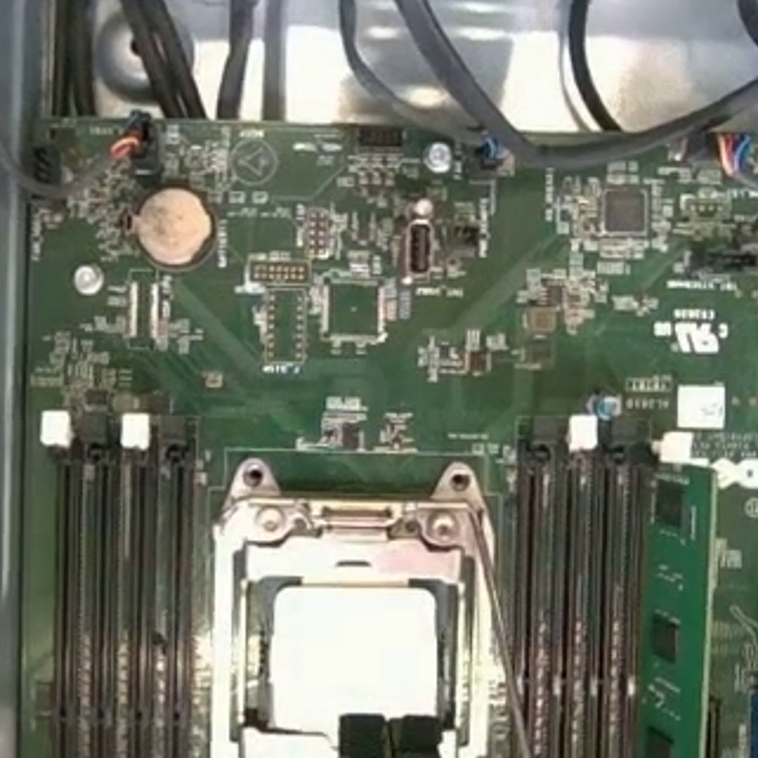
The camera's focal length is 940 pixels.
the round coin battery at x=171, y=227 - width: 2.1 cm.
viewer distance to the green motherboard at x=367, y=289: 25.5 cm.
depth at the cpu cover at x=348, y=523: 25.0 cm.
